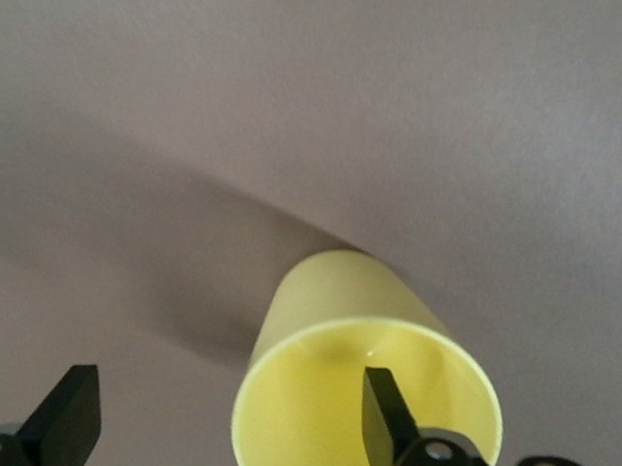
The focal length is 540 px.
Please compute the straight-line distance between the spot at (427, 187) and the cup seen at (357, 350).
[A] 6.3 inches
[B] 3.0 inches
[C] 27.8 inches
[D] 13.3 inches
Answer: B
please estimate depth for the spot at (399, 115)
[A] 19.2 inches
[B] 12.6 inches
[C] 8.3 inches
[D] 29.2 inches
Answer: C
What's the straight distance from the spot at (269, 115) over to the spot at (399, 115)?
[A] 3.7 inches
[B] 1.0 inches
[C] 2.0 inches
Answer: C
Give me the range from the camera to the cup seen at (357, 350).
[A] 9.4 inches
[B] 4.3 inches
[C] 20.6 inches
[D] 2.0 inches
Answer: A
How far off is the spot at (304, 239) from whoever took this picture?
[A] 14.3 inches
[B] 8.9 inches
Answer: B
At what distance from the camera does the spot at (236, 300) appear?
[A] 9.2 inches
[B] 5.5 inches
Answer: A
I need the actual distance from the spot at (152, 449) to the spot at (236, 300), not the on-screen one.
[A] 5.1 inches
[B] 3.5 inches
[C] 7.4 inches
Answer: B
